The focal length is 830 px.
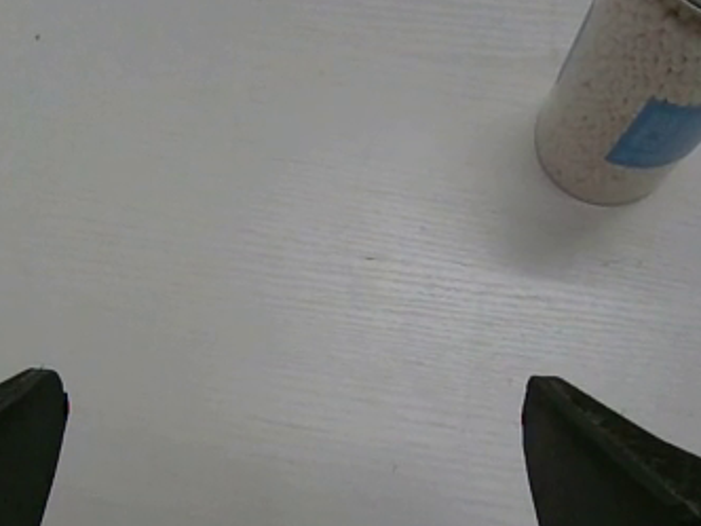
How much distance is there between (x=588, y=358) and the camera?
335mm

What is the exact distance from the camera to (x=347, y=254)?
34.8 centimetres

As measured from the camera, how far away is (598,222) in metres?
0.351

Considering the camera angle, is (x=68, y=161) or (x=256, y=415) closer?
(x=256, y=415)

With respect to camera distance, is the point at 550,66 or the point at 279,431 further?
the point at 550,66

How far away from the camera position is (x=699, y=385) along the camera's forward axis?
0.332m

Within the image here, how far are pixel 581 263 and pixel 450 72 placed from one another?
101 mm

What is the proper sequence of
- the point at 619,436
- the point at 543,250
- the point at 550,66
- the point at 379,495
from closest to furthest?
the point at 619,436
the point at 379,495
the point at 543,250
the point at 550,66

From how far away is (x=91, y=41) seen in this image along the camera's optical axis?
0.377m

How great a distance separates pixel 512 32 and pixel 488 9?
0.050ft

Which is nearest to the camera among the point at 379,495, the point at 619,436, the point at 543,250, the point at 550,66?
the point at 619,436

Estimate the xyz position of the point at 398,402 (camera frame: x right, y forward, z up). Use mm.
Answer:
(19, 331, -56)

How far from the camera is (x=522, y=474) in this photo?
1.058 ft

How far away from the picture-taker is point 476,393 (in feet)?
1.088

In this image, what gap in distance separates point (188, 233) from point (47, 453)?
21.6 cm

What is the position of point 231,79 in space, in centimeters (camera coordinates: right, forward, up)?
(-5.3, 37.1, 8.1)

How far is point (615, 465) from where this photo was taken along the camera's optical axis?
3.99 inches

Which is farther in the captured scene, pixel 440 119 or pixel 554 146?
pixel 440 119

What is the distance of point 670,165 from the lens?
319 mm

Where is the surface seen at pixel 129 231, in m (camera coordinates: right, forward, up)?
(-0.094, 0.352, 0.013)

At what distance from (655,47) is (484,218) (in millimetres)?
119

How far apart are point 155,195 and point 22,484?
23.8cm

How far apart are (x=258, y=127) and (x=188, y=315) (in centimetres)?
8.8
